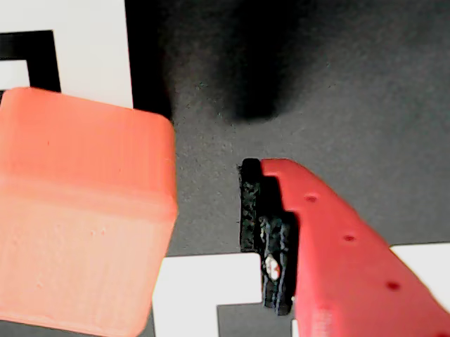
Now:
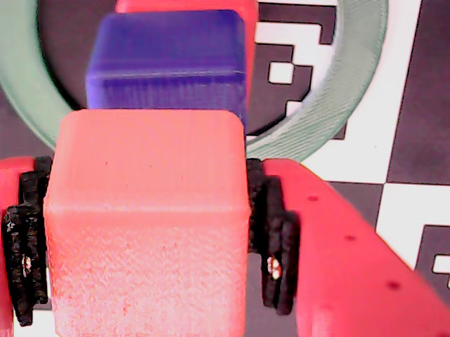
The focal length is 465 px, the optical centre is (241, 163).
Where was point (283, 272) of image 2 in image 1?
moved
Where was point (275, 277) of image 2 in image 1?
moved
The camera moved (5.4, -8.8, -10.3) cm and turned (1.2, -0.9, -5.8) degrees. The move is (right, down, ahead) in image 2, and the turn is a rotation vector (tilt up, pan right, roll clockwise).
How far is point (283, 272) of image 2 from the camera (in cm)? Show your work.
Match in image 1: it moved, so can't triangulate
Depth ≈ 10.0 cm
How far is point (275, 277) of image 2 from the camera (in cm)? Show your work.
Match in image 1: it moved, so can't triangulate
Depth ≈ 10.1 cm
